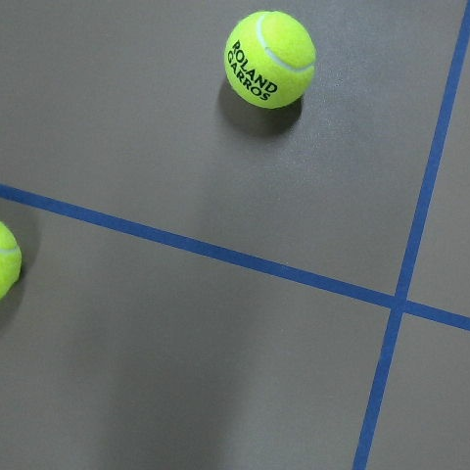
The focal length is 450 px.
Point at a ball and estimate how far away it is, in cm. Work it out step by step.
Position in the image: (270, 56)
Opposite edges: (224, 59), (315, 59)
Size in the image = 315 - 224 = 91 px
Actual size ~ 6.6 cm
Distance from the camera = focal length * actual size / size in the image = 450 * 6.6 / 91 = 32.6 cm
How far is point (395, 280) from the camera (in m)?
0.361
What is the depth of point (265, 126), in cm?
37.0
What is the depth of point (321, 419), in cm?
34.5
